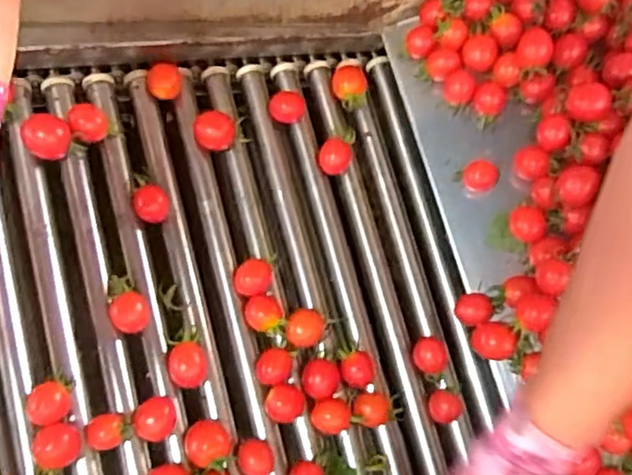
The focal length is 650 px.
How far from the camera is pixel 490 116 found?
0.54 meters

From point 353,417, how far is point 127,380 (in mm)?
166

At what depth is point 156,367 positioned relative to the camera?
0.45 metres

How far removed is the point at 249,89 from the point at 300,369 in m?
0.24

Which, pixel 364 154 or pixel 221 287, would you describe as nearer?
pixel 221 287

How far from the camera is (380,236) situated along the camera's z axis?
1.810 feet

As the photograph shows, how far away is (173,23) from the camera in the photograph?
0.50m

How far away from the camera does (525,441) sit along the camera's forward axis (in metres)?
0.36

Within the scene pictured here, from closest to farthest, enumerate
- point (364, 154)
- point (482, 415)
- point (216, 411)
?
point (216, 411) → point (482, 415) → point (364, 154)

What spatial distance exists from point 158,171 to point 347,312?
0.606 ft

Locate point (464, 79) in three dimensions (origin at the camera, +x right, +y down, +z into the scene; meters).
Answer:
(0.120, -0.128, 0.539)

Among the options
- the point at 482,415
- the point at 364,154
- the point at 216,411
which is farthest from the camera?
the point at 364,154

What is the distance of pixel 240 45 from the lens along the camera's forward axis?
0.55m

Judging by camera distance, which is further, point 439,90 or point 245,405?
point 439,90

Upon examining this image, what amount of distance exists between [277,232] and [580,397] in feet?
0.87

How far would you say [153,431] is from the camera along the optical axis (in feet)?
1.38

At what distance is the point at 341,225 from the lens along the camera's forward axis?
1.783 feet

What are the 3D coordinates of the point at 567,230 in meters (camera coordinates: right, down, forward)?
(0.191, -0.005, 0.499)

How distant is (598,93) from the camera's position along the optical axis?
0.49 m

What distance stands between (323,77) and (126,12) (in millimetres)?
181

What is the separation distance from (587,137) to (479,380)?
0.676 feet

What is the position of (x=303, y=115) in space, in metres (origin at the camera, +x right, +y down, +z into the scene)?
(-0.011, -0.102, 0.550)

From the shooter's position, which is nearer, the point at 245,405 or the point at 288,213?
the point at 245,405
